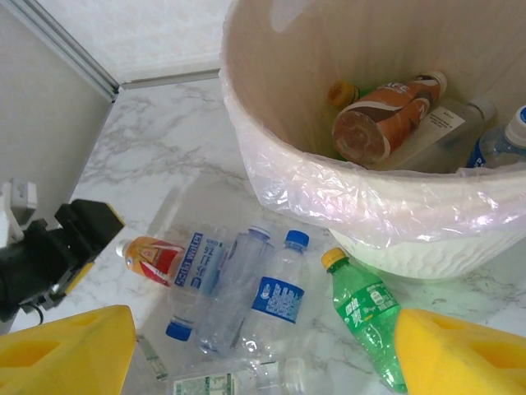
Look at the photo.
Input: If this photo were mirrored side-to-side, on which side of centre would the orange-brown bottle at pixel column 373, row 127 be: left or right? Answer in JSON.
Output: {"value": "left"}
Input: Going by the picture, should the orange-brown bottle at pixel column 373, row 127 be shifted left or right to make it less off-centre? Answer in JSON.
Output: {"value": "left"}
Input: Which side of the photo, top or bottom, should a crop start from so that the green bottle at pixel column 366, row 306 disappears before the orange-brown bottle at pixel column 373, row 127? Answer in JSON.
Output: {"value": "bottom"}
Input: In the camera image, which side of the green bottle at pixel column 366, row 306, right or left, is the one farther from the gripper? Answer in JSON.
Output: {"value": "right"}
